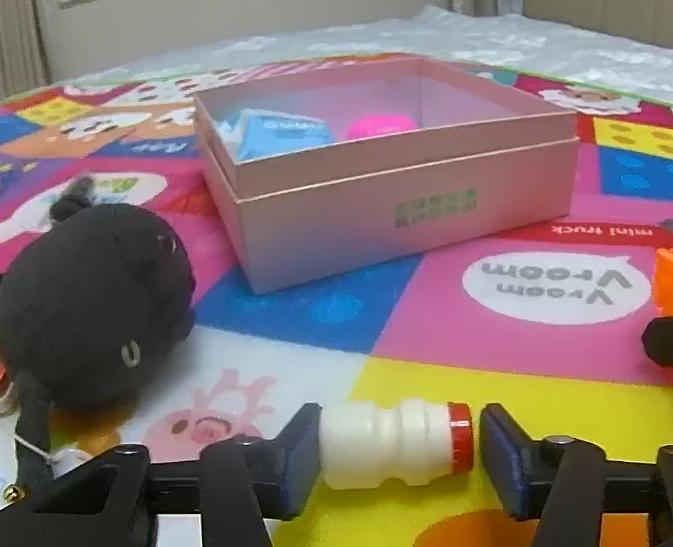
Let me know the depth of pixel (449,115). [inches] 15.9
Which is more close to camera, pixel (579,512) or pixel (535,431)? pixel (579,512)
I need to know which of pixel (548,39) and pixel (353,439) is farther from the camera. pixel (548,39)
